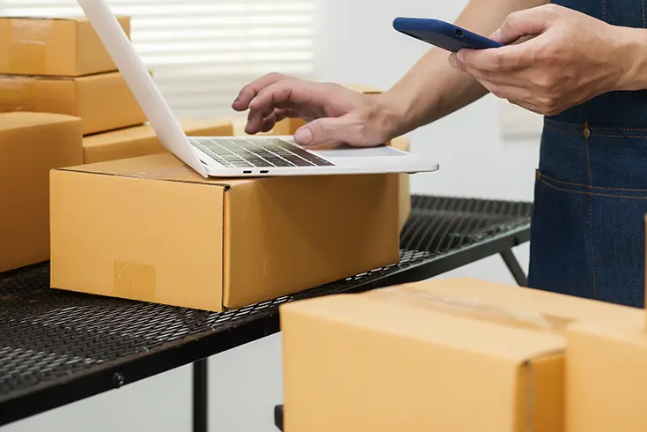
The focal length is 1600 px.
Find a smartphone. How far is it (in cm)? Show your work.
Position in the image: (442, 33)
Opposite edges: (393, 22), (502, 46)
Size in the image = √((502 − 393)² + (46 − 22)²) = 112 px
True size ≈ 8.9 cm
Depth = focal length × true size ÷ size in the image = 1600 × 8.9 ÷ 112 = 127.1 cm
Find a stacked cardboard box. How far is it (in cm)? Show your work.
Position in the image: (214, 232)
Opposite edges: (54, 232), (396, 232)
Size in the image = 396 − 54 = 342 px
True size ≈ 29.9 cm
Depth = focal length × true size ÷ size in the image = 1600 × 29.9 ÷ 342 = 139.9 cm
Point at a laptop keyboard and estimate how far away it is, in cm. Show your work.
Position in the image: (257, 152)
Opposite edges: (192, 144), (330, 163)
Size in the image = √((330 − 192)² + (163 − 144)²) = 139 px
True size ≈ 12.9 cm
Depth = focal length × true size ÷ size in the image = 1600 × 12.9 ÷ 139 = 148.5 cm
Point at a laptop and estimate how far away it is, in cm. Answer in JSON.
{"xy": [224, 149], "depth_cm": 150.3}
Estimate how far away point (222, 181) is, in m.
1.349
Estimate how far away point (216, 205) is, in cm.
133.8
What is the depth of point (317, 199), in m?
1.425
